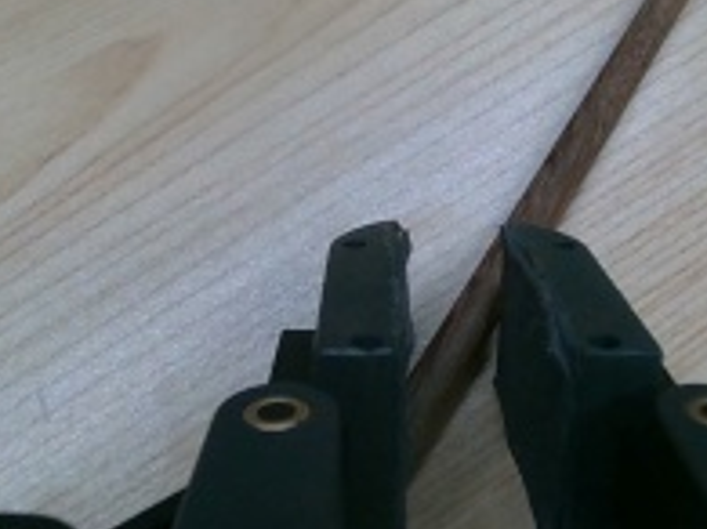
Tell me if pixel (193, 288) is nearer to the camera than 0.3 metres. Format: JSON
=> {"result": true}
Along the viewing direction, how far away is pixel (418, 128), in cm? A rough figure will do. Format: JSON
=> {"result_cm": 12}
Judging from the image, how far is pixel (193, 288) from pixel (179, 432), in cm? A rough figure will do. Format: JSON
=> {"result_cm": 2}
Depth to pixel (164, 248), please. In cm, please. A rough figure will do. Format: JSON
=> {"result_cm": 12}
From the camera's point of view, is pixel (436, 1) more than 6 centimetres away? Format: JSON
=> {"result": true}
